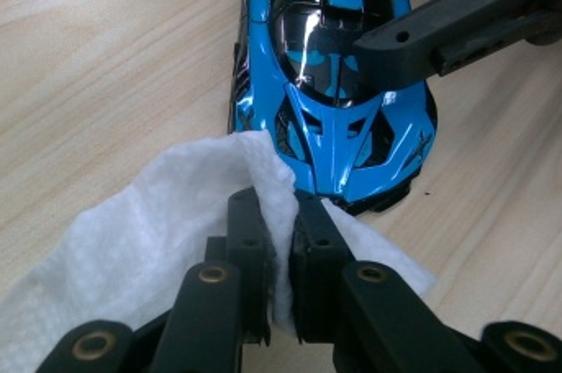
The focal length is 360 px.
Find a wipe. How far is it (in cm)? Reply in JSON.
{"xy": [108, 274], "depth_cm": 8.8}
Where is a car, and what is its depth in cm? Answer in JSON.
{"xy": [353, 133], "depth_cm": 11.2}
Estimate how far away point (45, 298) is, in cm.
8.8
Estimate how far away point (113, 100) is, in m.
0.13
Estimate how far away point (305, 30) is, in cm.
11.7
